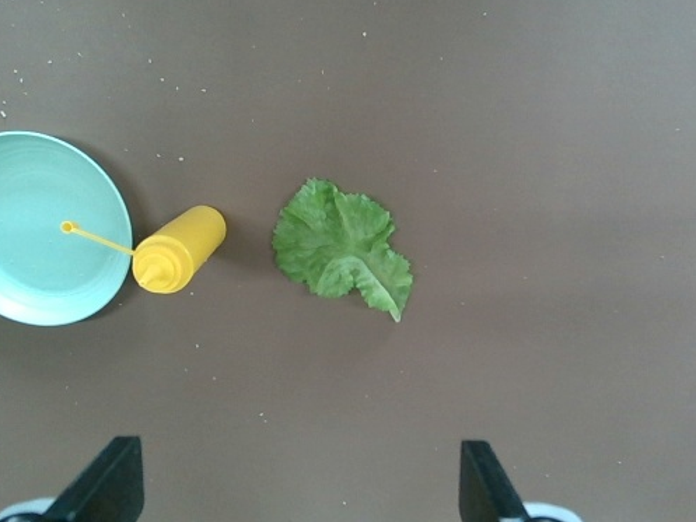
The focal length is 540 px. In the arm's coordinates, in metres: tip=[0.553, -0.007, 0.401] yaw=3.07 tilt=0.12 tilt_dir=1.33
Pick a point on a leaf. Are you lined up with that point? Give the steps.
Leaf: at (331, 233)
Spot straight below the gripper: (335, 224)
Gap right in the image ~ -0.003 m
Gap up in the image ~ -0.009 m
Image right, in the arm's axes = (cos(yaw), sin(yaw)) = (cos(3.07), sin(3.07)) = (-0.997, 0.072)
Image up, in the arm's axes = (-sin(yaw), cos(yaw)) = (-0.072, -0.997)
Move = gap right * image right + gap up * image up = -0.003 * (-0.997, 0.072) + (-0.009) * (-0.072, -0.997) = (0.004, 0.009) m
Goal = tip + move = (0.553, -0.007) + (0.004, 0.009) = (0.557, 0.002) m
Distance to move = sqrt(0.004**2 + 0.009**2) = 0.010 m
Lined up (within 0.02 m)? 0.010 < 0.02, so yes
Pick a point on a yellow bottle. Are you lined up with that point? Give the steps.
Yellow bottle: at (168, 256)
Spot straight below the gripper: (335, 224)
Gap right in the image ~ -0.123 m
Gap up in the image ~ 0.001 m
Image right, in the arm's axes = (cos(yaw), sin(yaw)) = (cos(3.07), sin(3.07)) = (-0.997, 0.072)
Image up, in the arm's axes = (-sin(yaw), cos(yaw)) = (-0.072, -0.997)
Move = gap right * image right + gap up * image up = -0.123 * (-0.997, 0.072) + 0.001 * (-0.072, -0.997) = (0.123, -0.010) m
Goal = tip + move = (0.553, -0.007) + (0.123, -0.010) = (0.676, -0.017) m
Distance to move = sqrt(0.123**2 + (-0.010)**2) = 0.123 m
Lined up (within 0.02 m)? 0.123 >= 0.02, so no
